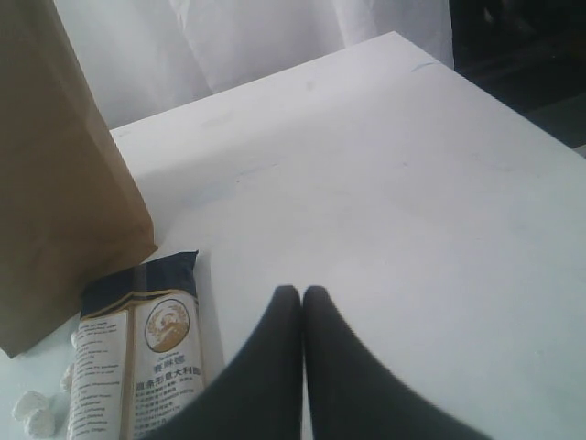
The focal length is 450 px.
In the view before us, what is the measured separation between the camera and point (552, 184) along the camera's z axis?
35.9 cm

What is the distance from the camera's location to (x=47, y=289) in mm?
363

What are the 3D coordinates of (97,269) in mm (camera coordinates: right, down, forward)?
(-167, 59, 390)

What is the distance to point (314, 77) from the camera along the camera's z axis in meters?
0.641

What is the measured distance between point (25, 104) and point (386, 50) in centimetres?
49.1

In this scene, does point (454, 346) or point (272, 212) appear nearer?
point (454, 346)

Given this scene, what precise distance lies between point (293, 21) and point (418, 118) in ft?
1.042

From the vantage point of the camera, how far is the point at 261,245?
38.8 centimetres

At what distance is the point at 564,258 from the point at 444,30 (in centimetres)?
54.8

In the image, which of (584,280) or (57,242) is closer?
(584,280)

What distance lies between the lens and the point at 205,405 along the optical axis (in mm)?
67

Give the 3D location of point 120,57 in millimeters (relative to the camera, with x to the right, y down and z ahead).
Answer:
(-261, -218, 692)

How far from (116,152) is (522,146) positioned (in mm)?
355

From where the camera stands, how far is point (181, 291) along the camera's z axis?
336 millimetres

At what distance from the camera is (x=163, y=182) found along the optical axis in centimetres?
51.3

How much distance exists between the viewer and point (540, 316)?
0.275 metres

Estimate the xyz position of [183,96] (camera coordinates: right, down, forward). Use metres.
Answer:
(-0.178, -0.171, 0.743)

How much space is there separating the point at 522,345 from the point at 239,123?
1.382 feet

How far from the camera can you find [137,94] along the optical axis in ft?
2.391

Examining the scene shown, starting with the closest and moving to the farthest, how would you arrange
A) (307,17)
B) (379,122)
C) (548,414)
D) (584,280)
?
(548,414) → (584,280) → (379,122) → (307,17)

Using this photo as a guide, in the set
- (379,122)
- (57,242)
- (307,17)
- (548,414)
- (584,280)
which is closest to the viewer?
(548,414)

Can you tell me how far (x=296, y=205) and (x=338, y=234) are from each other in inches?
2.40

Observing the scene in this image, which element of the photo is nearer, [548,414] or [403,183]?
[548,414]
